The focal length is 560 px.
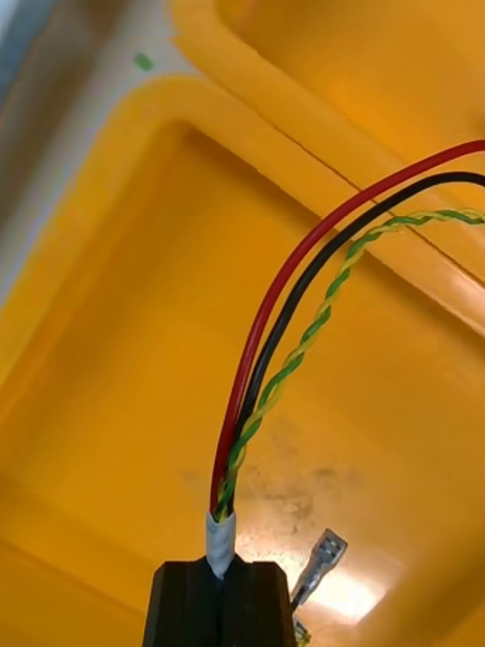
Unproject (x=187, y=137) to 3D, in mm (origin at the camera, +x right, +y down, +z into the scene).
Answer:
(-25, -83, 247)

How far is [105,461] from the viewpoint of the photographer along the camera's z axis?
1.019ft

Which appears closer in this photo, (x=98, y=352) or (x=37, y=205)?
(x=37, y=205)

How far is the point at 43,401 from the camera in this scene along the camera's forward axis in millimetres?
297

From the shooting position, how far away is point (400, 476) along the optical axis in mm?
311

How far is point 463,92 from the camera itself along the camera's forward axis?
0.238 metres

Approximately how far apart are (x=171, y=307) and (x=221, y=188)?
6.3 centimetres

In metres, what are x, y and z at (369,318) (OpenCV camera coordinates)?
(0.062, -0.003, 0.277)

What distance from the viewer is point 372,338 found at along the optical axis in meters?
0.281

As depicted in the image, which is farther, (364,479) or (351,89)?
(364,479)

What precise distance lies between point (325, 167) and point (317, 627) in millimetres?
294

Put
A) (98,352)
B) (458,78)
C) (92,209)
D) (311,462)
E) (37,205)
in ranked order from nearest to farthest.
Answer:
(92,209), (458,78), (37,205), (98,352), (311,462)

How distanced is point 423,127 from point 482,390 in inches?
5.37

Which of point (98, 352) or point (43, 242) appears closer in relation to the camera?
point (43, 242)

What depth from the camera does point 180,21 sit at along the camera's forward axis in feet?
0.565

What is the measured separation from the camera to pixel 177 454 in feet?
1.008

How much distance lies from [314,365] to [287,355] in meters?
0.016

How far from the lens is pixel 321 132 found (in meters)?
0.184

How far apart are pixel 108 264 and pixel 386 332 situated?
5.55 inches

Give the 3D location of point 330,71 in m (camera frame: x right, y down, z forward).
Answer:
(0.037, -0.108, 0.236)

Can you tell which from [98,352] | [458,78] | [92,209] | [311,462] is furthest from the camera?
[311,462]

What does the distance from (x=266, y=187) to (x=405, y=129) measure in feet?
0.214

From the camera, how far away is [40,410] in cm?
29.9
